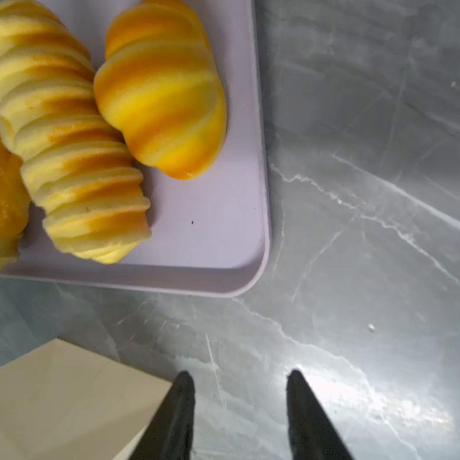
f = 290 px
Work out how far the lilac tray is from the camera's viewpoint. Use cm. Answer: 19.4 cm
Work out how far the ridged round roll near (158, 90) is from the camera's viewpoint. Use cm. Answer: 14.7 cm
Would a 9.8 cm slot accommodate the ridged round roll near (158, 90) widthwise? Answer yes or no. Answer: yes
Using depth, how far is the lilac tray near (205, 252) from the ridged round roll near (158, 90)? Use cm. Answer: 9.6 cm
